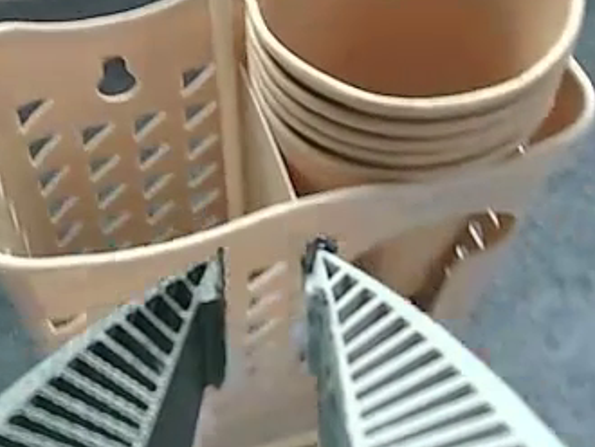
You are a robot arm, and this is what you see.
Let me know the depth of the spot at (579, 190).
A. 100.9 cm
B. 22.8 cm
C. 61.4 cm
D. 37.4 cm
D
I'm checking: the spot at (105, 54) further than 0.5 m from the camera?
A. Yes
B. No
B
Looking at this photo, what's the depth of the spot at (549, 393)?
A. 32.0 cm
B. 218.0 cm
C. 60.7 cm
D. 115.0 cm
A
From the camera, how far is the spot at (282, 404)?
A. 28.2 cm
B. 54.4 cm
A
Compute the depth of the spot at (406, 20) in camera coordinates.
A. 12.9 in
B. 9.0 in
B
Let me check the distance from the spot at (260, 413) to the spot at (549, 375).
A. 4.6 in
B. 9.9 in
A
